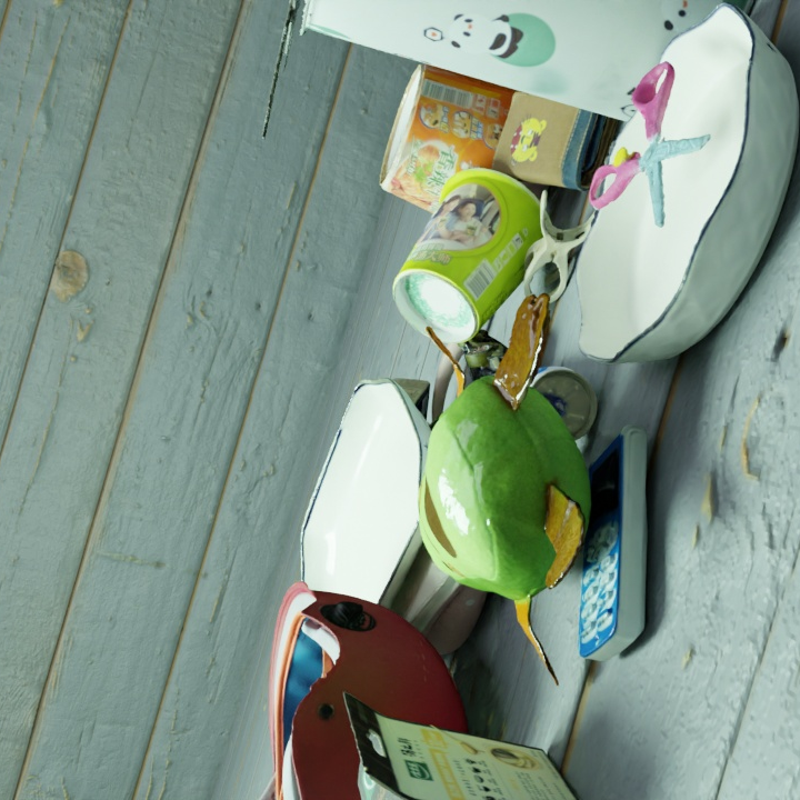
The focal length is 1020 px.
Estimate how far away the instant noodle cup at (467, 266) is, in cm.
86.6
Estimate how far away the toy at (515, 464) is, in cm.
59.1
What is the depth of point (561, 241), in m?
0.801
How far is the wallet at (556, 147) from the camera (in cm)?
84.5
